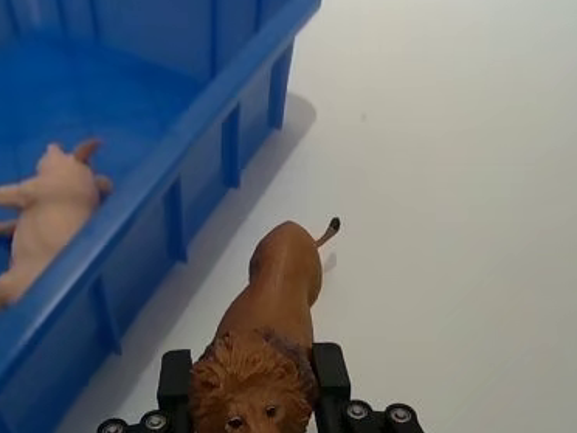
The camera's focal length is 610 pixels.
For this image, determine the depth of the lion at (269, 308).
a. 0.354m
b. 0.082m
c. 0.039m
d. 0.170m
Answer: d. 0.170m
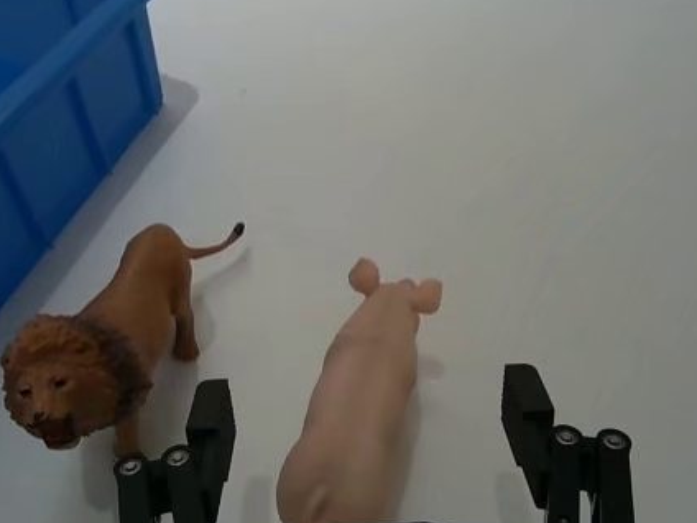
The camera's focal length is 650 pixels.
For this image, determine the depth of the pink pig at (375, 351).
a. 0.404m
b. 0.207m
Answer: b. 0.207m
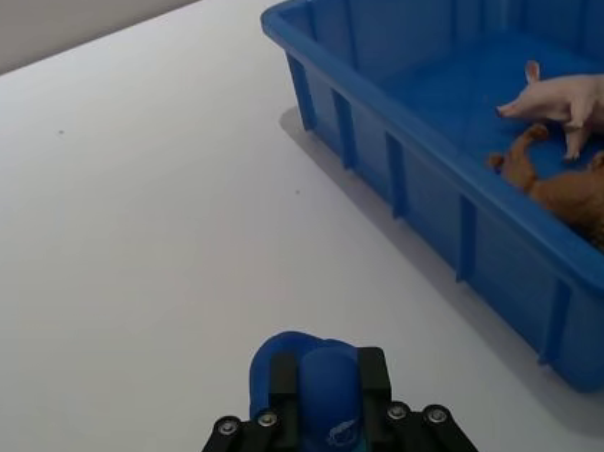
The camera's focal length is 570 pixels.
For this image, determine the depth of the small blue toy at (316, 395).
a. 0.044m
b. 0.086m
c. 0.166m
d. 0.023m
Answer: c. 0.166m
